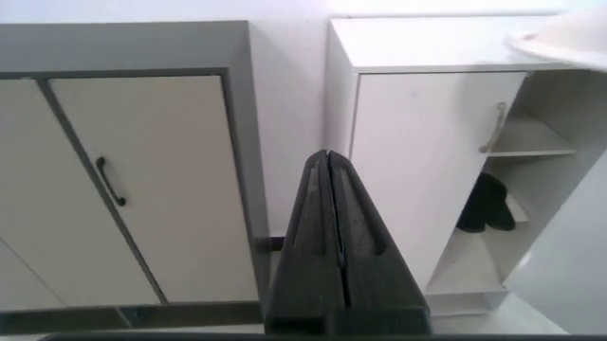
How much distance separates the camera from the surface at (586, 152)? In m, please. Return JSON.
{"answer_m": 0.574}
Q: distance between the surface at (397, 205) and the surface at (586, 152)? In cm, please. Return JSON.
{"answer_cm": 36.2}
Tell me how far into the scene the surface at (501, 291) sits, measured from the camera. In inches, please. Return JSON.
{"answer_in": 31.8}
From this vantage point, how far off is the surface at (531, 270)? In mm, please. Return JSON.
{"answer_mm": 727}
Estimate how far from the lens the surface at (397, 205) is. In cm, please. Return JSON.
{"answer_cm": 56.9}
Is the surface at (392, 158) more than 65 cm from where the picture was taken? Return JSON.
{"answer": false}
